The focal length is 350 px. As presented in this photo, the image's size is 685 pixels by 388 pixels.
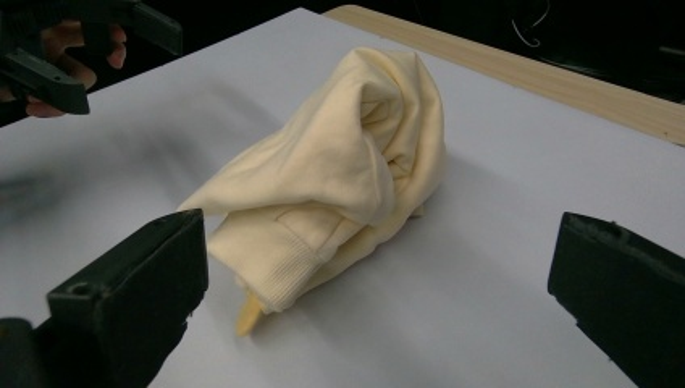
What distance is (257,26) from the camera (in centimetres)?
56.3

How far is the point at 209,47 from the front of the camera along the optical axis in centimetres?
53.2

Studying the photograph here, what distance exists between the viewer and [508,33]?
139.4cm

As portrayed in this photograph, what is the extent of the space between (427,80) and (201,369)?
222mm

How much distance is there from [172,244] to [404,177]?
0.169 meters

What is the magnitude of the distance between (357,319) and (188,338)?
10.8 cm

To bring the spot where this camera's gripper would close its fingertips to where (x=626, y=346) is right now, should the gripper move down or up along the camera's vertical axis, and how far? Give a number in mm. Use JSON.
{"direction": "down", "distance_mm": 24}

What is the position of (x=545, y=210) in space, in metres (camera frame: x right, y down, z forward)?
(0.145, 0.012, 0.250)

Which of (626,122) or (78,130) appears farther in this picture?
(78,130)

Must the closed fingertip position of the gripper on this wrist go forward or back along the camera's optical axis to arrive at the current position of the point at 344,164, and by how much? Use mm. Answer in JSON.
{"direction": "forward", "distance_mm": 53}

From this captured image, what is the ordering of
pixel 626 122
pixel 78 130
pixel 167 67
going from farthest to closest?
pixel 167 67
pixel 78 130
pixel 626 122

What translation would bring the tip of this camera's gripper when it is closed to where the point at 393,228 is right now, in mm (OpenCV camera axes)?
(23, 15, 106)

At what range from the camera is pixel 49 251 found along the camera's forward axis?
29.1 cm

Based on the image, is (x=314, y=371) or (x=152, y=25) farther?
(x=152, y=25)

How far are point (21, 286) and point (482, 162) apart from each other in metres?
0.377

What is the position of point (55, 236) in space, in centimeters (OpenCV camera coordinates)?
(-24.8, 3.7, 30.2)

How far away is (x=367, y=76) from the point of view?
173 millimetres

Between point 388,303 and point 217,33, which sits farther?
point 217,33

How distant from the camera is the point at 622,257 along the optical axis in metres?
0.069

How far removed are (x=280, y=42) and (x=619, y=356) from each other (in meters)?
0.529

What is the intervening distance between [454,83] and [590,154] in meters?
0.152

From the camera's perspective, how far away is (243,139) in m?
0.359

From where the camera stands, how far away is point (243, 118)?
38.6cm

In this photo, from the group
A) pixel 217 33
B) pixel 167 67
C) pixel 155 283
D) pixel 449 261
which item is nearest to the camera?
pixel 155 283

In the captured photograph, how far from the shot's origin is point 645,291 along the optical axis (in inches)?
2.56

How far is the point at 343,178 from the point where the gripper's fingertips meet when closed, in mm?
56

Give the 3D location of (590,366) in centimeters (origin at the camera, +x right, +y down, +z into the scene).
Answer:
(12.9, 8.9, 18.1)
